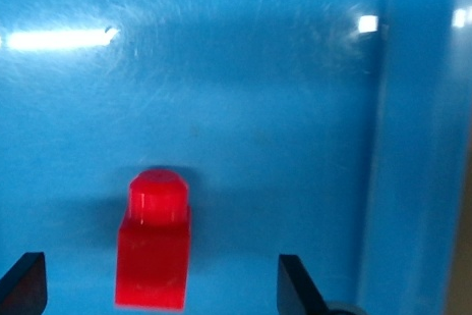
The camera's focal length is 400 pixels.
**What is the depth value of the red block? Report lengths in inches. No need to be exact. Format: JSON**
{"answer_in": 6}

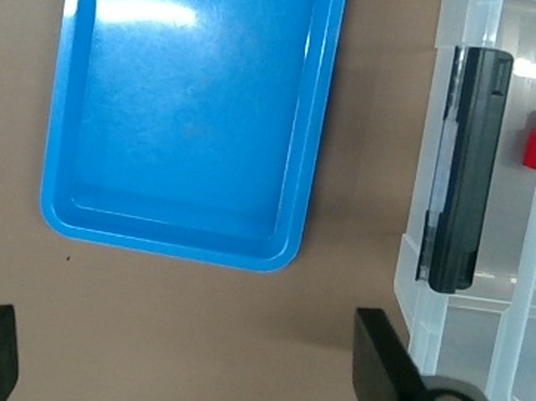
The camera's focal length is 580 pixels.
**What is the depth value of the handle? Report lengths in inches. No need to be exact. Format: JSON**
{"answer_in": 16}

